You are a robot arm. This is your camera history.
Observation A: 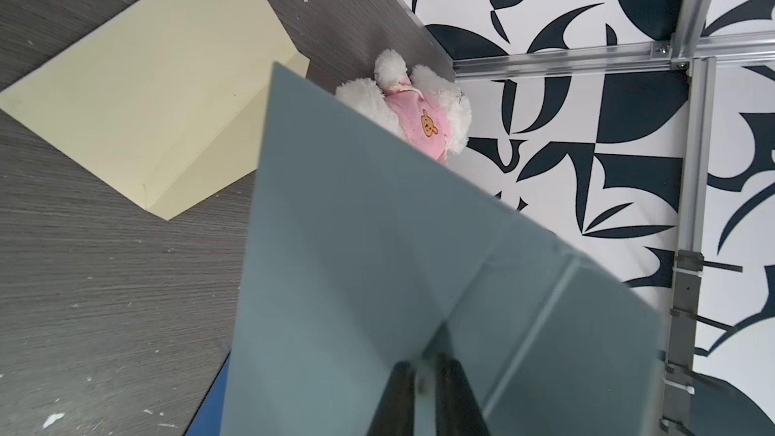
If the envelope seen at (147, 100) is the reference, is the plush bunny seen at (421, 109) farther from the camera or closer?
farther

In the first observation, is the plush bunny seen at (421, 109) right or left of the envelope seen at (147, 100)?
right

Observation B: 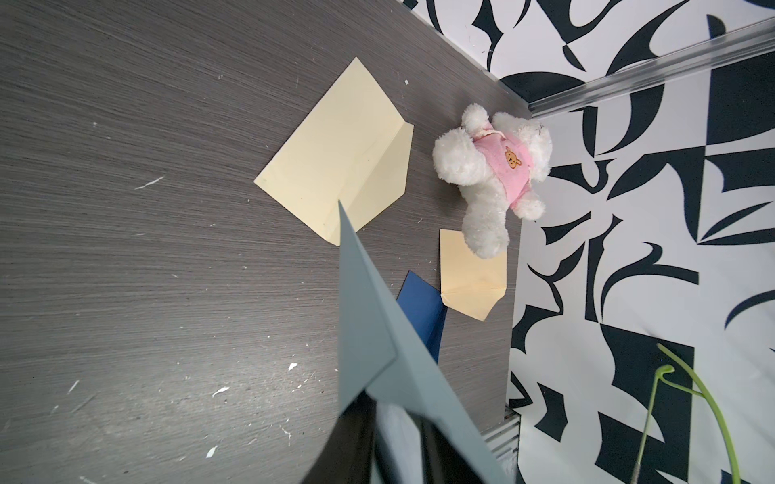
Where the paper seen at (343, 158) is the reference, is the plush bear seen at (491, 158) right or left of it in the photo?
right

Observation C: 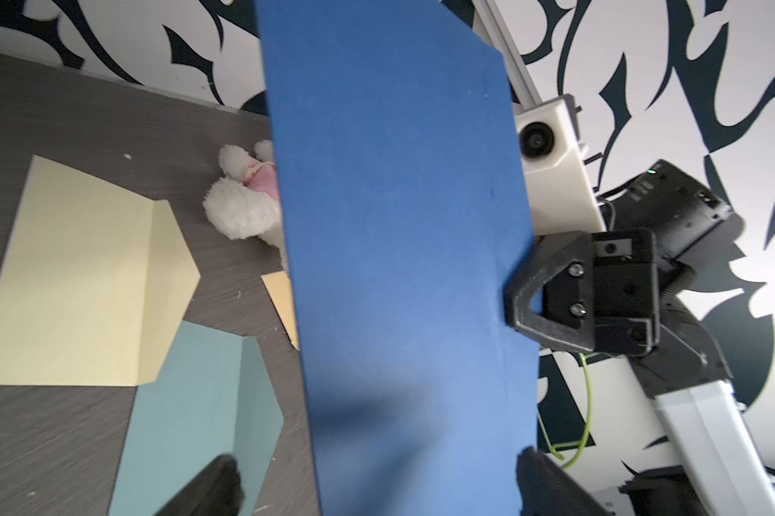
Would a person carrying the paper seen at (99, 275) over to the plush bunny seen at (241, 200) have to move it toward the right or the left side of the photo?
right

